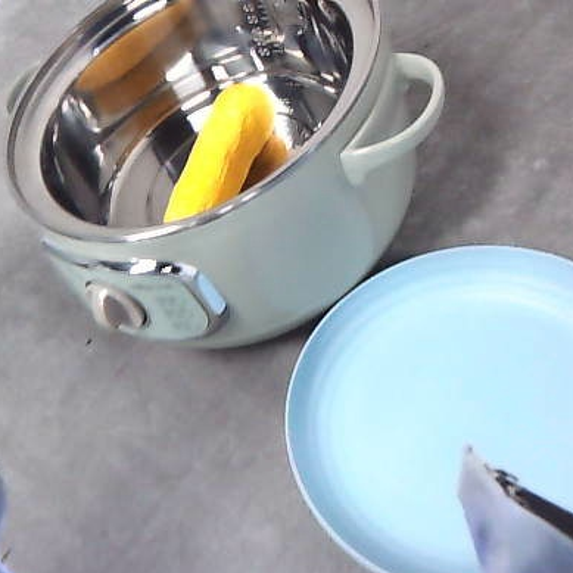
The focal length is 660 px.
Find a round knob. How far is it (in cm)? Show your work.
Location: (114, 308)
Edge pixels: (87, 295), (143, 324)
Size in pixels = sqrt((143 - 87)**2 + (324 - 295)**2) = 63 px
True size ~ 3.7 cm
Distance = focal length * true size / size in pixels = 660 * 3.7 / 63 = 38.8 cm
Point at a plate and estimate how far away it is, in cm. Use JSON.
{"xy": [510, 352], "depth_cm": 37.4}
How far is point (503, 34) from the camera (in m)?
0.50
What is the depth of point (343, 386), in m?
0.40
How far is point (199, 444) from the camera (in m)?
0.42
